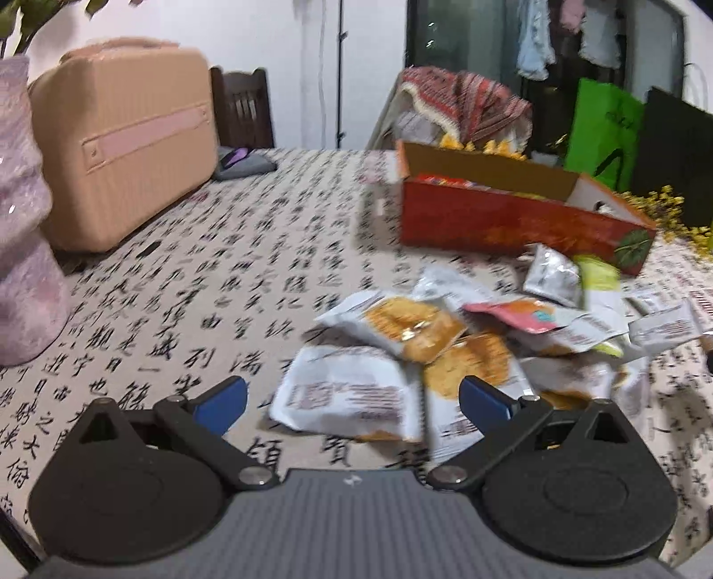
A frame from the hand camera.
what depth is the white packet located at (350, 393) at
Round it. 17 centimetres
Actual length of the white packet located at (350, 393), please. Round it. 8 centimetres
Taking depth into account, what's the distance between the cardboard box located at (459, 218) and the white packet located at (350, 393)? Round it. 21 centimetres
